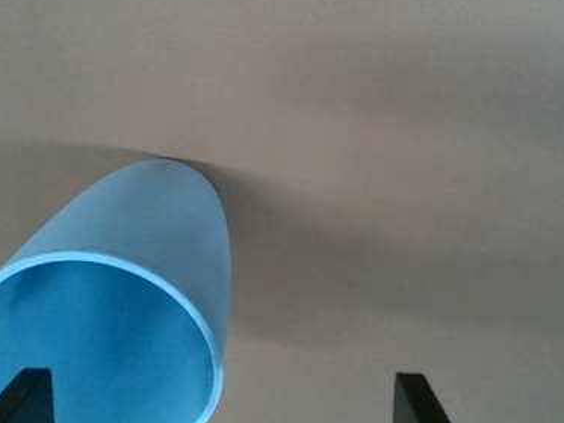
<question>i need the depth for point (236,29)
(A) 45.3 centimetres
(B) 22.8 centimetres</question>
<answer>B</answer>
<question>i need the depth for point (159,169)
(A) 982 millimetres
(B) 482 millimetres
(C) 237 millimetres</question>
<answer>C</answer>
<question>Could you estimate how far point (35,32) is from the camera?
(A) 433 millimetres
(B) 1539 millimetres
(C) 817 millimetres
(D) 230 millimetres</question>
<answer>D</answer>
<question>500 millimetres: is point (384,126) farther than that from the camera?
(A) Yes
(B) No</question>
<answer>B</answer>
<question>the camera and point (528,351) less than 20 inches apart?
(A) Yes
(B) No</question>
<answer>A</answer>
